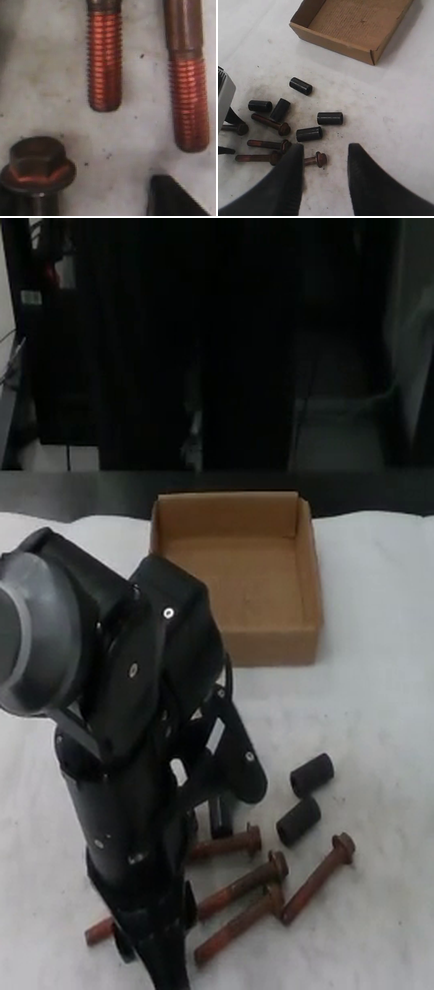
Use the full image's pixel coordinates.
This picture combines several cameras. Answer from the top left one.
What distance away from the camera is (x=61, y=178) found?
0.105 m

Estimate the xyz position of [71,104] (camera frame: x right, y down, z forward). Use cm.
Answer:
(-1.0, -0.1, 11.4)

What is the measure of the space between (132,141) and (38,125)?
0.028 meters

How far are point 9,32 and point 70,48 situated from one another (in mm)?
17

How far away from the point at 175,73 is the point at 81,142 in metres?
0.033

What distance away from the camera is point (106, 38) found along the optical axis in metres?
0.102

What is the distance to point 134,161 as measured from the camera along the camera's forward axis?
4.73 inches

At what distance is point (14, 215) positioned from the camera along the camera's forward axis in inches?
3.96

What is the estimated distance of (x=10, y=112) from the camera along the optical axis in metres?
0.113

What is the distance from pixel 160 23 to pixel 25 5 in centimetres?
3.7

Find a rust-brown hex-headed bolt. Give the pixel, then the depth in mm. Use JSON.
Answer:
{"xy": [39, 174], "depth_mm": 103}

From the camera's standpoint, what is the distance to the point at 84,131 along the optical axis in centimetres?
11.6

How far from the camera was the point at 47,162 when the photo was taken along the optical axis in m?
0.104

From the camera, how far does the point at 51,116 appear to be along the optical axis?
0.375 ft

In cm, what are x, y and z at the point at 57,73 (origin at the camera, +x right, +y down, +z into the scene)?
(-1.4, -1.0, 11.1)
